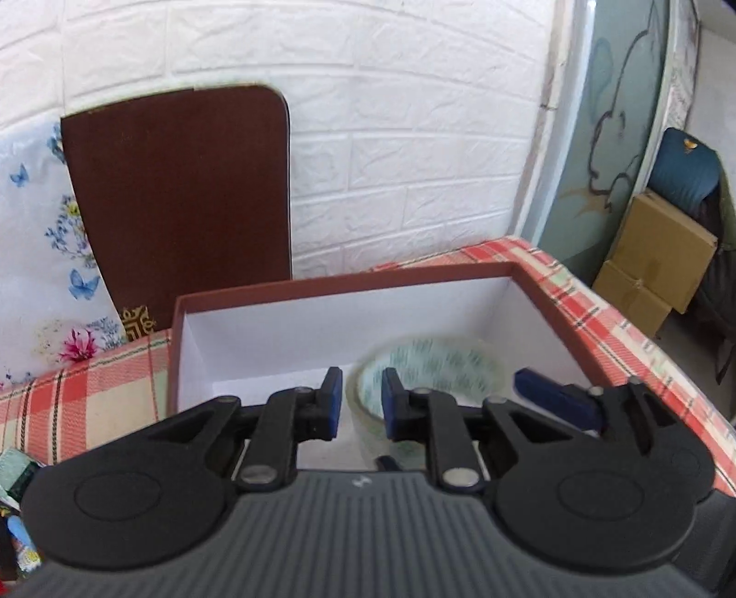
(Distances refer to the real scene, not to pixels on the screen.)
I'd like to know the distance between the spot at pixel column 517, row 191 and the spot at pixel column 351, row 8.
About 46.4 cm.
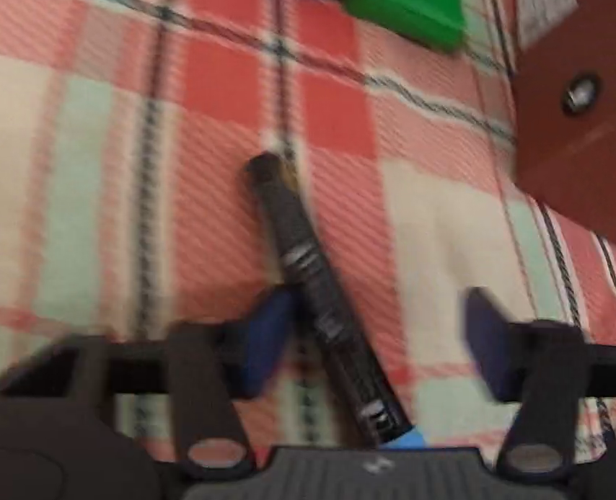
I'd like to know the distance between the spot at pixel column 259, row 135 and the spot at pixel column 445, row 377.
About 10.6 cm.
